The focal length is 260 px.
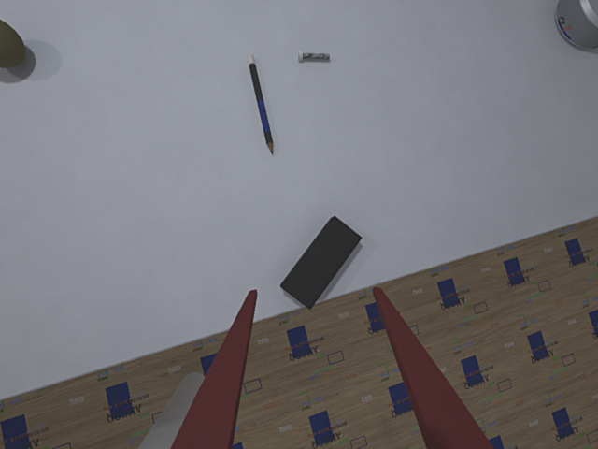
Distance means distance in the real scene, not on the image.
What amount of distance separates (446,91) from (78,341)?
483mm

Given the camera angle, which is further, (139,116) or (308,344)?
(308,344)

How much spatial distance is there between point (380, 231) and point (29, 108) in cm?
38.5

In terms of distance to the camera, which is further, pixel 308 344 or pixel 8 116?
pixel 308 344

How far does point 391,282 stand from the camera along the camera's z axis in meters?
1.05

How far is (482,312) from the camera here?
1.08 m

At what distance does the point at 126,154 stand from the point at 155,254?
4.24 inches

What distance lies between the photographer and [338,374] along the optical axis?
3.240 ft

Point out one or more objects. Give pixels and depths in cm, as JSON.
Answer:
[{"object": "pencil", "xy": [260, 102], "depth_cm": 28.2}, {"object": "block", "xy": [320, 262], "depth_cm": 26.1}, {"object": "can", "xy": [578, 22], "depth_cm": 32.7}, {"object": "bolt", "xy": [312, 55], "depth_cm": 29.6}]

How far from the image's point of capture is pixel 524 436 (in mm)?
1051

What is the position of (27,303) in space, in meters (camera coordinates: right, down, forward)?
(-0.255, 0.074, 0.244)

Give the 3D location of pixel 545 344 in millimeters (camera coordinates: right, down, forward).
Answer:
(1044, 509, 1101)

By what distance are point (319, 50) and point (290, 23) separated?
1.81 inches

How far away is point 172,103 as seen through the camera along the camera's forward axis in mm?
278

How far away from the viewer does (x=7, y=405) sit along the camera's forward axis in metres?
0.85

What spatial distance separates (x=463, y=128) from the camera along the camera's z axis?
317 millimetres

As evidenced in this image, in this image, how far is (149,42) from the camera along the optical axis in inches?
11.08

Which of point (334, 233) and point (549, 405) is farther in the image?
point (549, 405)
